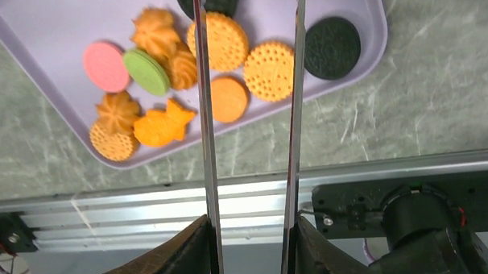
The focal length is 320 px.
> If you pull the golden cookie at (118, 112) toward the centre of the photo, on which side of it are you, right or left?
Right
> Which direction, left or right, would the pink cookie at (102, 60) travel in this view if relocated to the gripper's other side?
Right
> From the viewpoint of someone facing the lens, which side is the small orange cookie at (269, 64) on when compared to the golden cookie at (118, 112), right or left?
Left
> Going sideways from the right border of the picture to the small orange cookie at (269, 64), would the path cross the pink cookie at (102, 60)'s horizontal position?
No
